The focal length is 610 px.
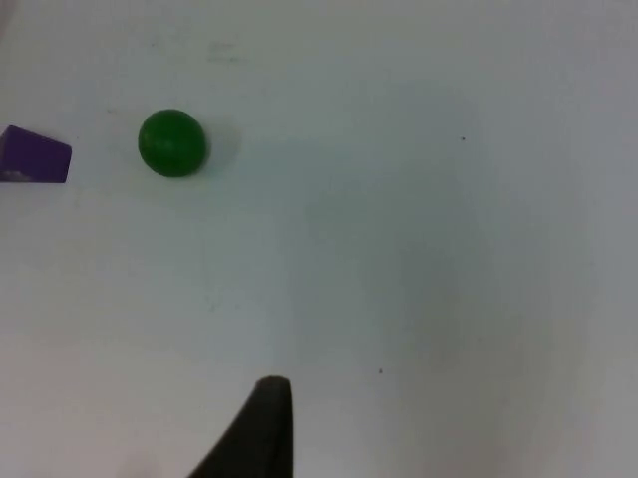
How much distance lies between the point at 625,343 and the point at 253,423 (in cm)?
33.3

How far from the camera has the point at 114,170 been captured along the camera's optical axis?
427mm

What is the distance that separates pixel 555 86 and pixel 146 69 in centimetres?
29.4

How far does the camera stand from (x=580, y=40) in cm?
43.7

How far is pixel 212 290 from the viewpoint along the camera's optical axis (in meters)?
0.392

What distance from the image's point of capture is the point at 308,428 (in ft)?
1.178

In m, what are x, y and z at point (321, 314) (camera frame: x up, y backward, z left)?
(-0.037, -0.382, -0.002)

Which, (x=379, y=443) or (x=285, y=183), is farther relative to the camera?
(x=285, y=183)

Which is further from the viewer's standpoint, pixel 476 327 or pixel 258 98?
pixel 258 98

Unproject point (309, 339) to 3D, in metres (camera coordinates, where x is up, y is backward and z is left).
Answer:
(-0.052, -0.377, 0.005)

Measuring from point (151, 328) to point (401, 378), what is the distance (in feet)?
0.524

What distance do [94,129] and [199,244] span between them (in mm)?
122

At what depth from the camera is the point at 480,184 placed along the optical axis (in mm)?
404

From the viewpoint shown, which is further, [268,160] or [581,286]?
[268,160]

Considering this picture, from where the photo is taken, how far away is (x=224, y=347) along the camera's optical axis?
1.244 ft

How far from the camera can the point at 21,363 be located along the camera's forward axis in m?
0.385

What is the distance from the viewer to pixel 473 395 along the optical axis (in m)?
0.359

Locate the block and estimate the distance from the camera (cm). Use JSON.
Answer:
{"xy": [35, 155], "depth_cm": 41.4}
